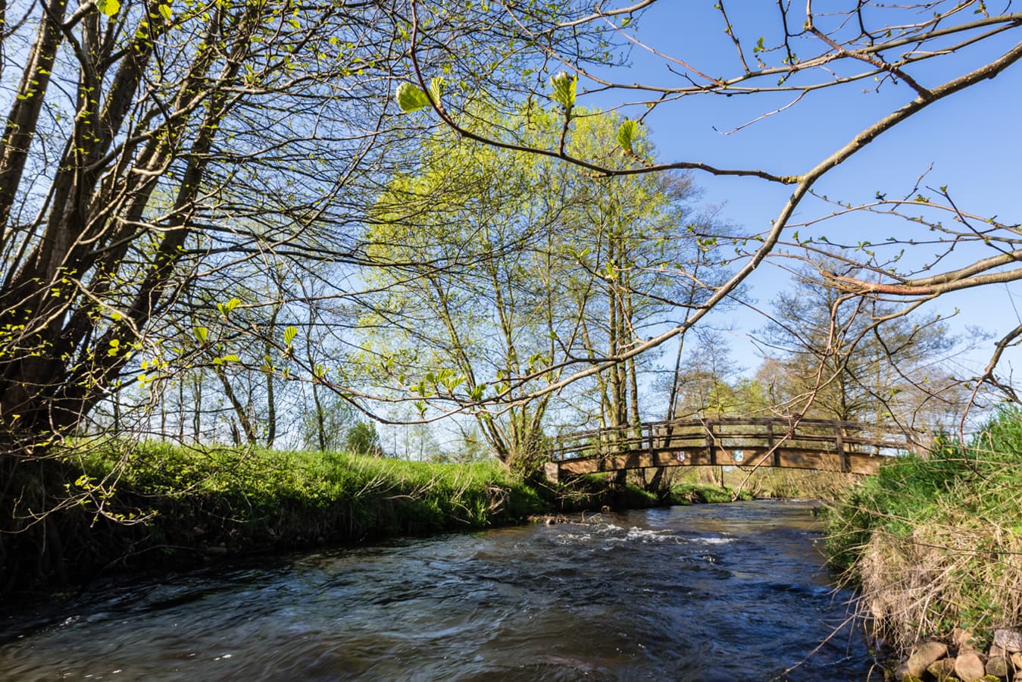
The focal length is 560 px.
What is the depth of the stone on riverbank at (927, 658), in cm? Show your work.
Opposite edges: (907, 673), (941, 642)
True size ≈ 32.5 cm
Apparent size = √((941 - 907)² + (673 - 642)²) = 46 px
Depth = focal length · true size / apparent size = 560 · 32.5 / 46 = 395.7 cm
